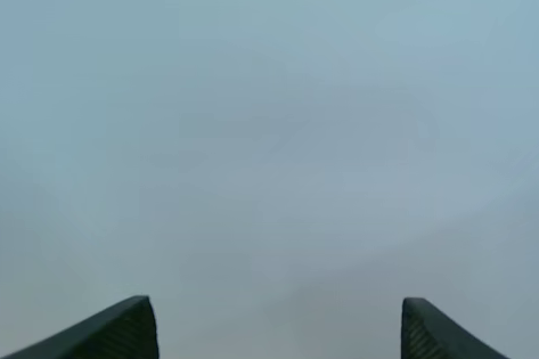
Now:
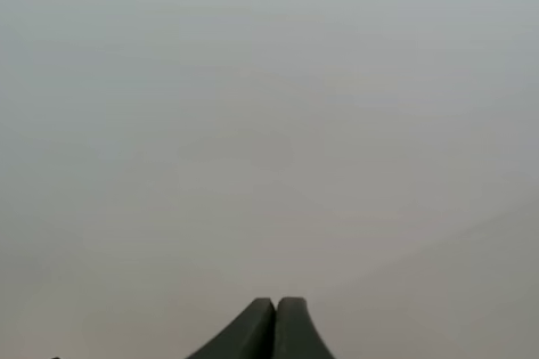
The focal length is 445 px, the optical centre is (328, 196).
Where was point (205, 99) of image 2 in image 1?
[85, 18]
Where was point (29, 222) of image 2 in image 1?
out of view
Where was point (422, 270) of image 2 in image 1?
[434, 259]
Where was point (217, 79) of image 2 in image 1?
out of view
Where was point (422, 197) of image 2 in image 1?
[434, 162]
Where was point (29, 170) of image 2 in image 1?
out of view
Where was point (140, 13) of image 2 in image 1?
out of view
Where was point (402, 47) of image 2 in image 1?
out of view
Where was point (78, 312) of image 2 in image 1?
[10, 303]
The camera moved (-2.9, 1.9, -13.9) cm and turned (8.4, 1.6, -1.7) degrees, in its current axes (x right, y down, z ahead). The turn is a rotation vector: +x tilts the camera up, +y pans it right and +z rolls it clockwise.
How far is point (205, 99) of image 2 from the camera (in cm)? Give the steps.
Same point in image 1: (85, 18)
Lens distortion: small
With the camera's turn undone = (85, 18) rotated by (-8.4, -1.6, 1.7) degrees = (85, 81)
Shift in x = 85 - 205 = -120 px
Pixels from centre = 85 - 328 = -243 px
Depth = (focal length * move right - pixels from centre * move ahead) / shift = (445 * (-2.9) - (-243) * (-13.9)) / (-120) = (-1290.5 - 3377.7) / (-120) = -4668.2 / (-120) = 38.9 cm
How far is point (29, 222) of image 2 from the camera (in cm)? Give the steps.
Same point in image 1: out of view, so can't triangulate
Estimated depth ~ 50.2 cm
